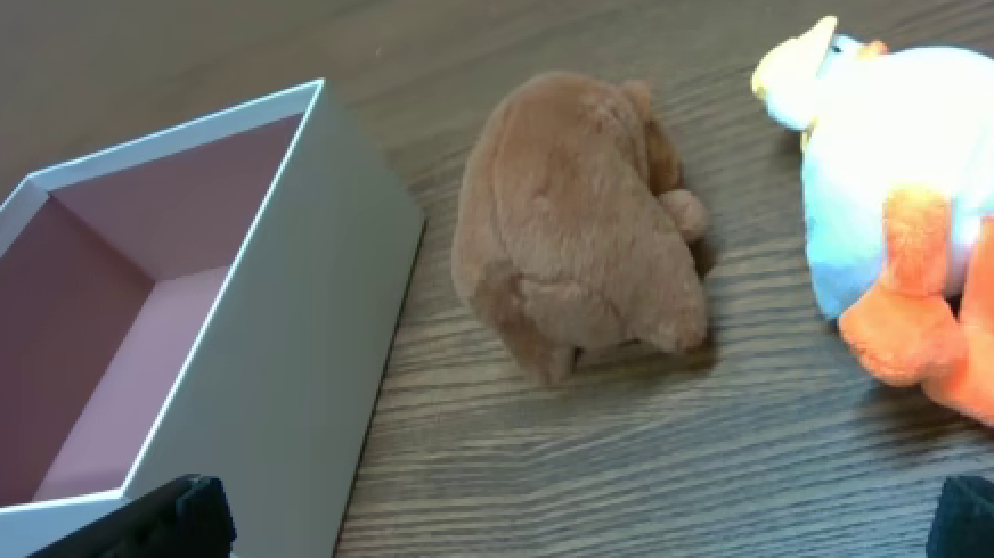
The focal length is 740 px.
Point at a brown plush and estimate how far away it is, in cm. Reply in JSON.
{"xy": [580, 226], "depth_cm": 23.3}
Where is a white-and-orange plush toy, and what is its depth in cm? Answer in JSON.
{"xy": [929, 192], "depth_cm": 20.2}
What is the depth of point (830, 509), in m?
0.22
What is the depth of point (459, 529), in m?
0.26
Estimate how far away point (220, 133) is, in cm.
34.8
